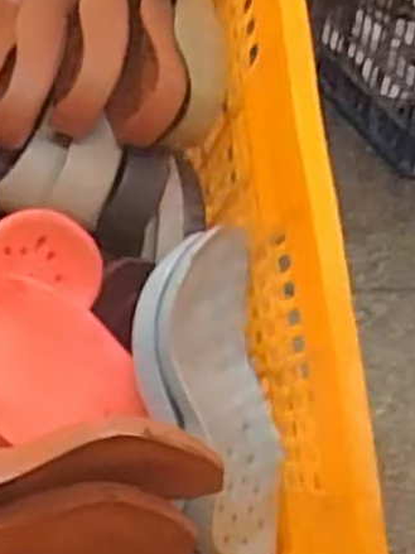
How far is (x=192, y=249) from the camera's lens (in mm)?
692

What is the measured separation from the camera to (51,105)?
0.752 metres

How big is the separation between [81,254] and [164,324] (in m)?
0.104

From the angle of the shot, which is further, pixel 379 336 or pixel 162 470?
pixel 379 336

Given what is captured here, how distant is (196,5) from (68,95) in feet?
0.407

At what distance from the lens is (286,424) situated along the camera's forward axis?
0.700 metres

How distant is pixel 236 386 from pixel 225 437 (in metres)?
0.043

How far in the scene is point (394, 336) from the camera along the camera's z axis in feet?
4.684

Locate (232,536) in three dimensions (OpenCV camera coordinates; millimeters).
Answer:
(19, 195, 679)

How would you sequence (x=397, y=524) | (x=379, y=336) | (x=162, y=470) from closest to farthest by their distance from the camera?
(x=162, y=470) → (x=397, y=524) → (x=379, y=336)

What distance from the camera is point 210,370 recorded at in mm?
705

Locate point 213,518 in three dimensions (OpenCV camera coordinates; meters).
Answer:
(0.005, 0.178, 0.667)

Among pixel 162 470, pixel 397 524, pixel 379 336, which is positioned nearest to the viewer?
pixel 162 470

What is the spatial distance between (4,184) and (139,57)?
0.158 meters

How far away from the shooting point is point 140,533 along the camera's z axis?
0.639 m

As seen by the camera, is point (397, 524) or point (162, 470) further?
point (397, 524)

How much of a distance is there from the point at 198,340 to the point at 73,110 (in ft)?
0.689

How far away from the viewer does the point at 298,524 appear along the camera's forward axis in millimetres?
687

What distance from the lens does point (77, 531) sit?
62.8 centimetres

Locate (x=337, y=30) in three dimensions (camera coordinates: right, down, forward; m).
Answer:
(0.247, -0.466, 1.806)

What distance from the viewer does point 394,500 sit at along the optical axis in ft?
3.916

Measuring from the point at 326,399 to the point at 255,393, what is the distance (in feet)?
0.455
